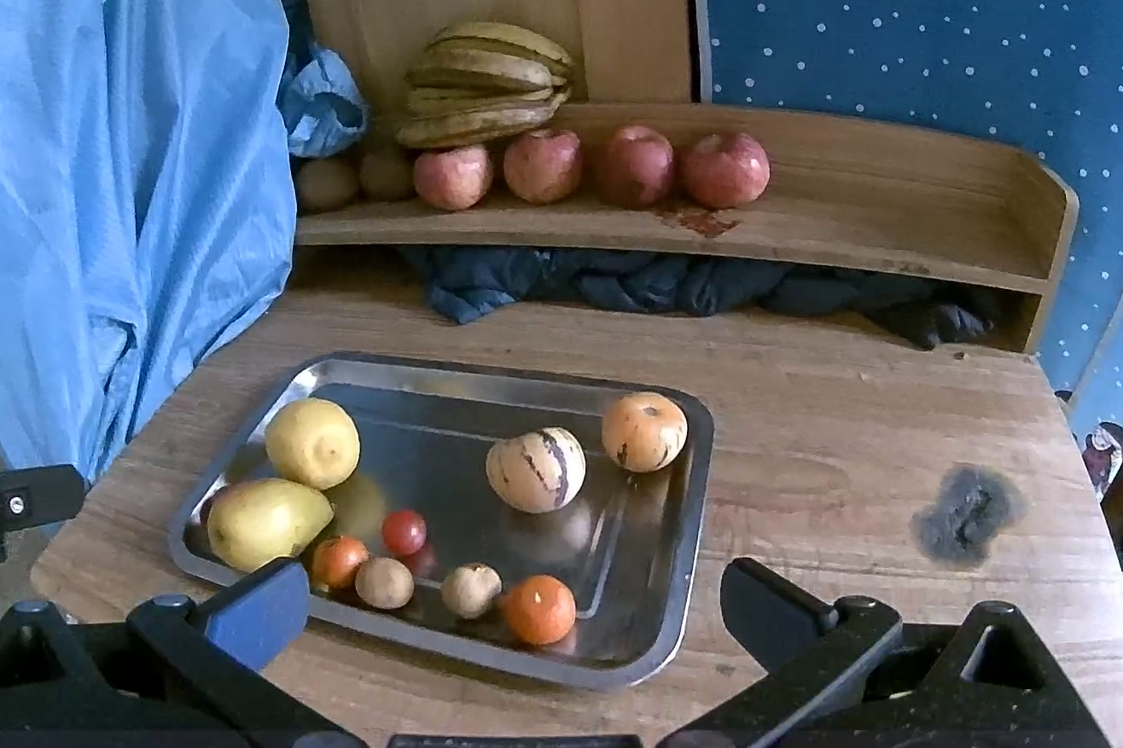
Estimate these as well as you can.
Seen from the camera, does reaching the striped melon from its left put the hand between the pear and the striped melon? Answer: yes
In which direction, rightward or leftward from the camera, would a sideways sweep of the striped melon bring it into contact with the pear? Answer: leftward
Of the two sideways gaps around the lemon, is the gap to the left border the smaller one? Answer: yes
